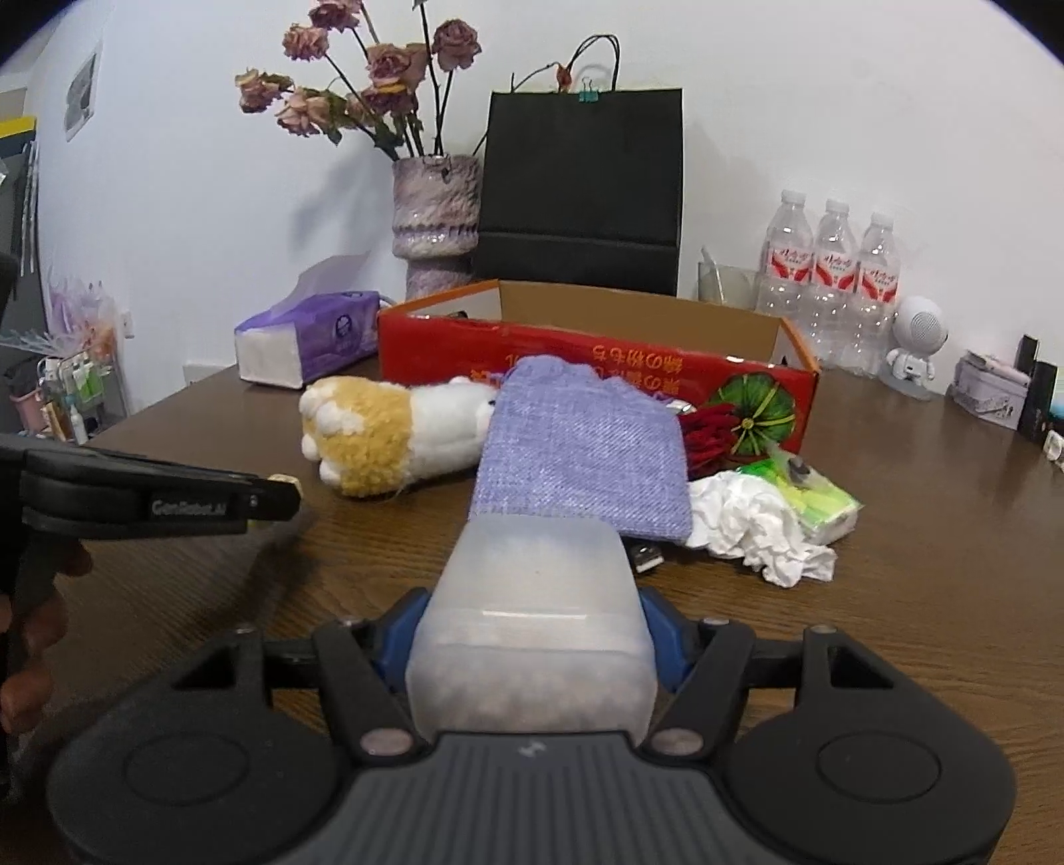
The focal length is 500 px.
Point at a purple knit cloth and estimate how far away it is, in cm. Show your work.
Position in the image: (574, 442)
Opposite edges: (488, 432), (685, 459)
Span in the image = sqrt((685 - 488)**2 + (459 - 432)**2) = 199 px
Real span ~ 9.7 cm
Depth = focal length * real span / span in the image = 500 * 9.7 / 199 = 24.4 cm
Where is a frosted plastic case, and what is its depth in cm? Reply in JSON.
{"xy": [533, 638], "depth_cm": 9.4}
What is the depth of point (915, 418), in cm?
43.8
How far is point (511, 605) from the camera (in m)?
0.102
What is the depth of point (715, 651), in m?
0.081
